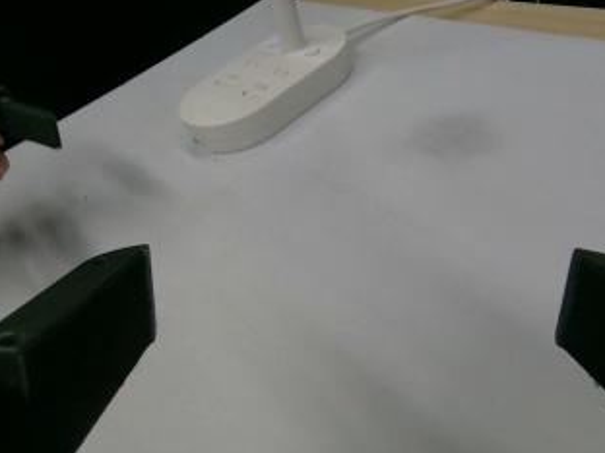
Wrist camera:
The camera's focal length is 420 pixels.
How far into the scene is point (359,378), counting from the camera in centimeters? 20.4 cm
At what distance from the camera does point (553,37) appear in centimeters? 34.9 cm
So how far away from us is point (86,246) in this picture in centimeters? 33.3 cm
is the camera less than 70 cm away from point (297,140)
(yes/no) yes
